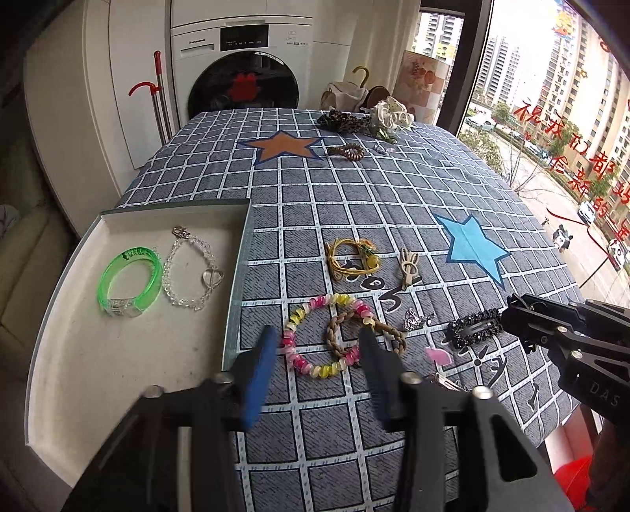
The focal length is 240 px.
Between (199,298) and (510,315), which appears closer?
(510,315)

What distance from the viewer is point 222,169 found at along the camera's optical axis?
0.322 meters

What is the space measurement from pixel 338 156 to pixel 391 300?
26.9 cm

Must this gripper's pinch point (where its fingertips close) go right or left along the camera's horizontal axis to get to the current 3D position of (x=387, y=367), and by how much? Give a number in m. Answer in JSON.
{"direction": "right", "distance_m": 0.027}

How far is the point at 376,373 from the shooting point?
0.277 feet

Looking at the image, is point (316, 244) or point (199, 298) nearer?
point (199, 298)

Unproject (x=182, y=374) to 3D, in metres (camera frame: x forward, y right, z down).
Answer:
(0.148, -0.100, 0.078)

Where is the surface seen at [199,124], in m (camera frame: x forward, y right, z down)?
(0.465, -0.287, -0.353)

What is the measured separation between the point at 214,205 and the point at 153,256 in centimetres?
8.1

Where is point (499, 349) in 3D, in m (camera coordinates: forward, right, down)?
(0.179, 0.177, 0.078)

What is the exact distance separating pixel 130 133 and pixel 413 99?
3.736ft

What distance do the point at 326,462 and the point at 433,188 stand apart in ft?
1.257

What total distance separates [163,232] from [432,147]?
1.845 ft

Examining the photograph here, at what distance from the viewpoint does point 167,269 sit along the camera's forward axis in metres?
0.200

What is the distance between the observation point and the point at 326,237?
0.249 m

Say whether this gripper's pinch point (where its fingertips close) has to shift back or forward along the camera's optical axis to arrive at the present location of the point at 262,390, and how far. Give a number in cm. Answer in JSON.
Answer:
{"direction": "back", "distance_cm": 4.9}

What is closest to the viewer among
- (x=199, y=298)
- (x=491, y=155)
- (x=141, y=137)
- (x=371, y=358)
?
(x=371, y=358)

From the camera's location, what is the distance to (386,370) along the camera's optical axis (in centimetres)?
8.3

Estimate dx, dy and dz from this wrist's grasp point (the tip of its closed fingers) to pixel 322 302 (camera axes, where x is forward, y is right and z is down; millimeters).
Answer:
(64, 4, -8)

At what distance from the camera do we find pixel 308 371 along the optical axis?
15.9cm

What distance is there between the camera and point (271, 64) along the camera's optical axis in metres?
0.734

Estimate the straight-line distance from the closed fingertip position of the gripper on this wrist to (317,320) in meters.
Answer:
0.061

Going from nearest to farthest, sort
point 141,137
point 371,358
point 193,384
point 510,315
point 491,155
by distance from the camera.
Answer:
point 371,358 → point 510,315 → point 193,384 → point 141,137 → point 491,155

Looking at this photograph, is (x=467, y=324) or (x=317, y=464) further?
(x=467, y=324)

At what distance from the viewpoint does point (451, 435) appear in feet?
0.442

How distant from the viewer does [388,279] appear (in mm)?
224

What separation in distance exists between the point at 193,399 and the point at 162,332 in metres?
0.132
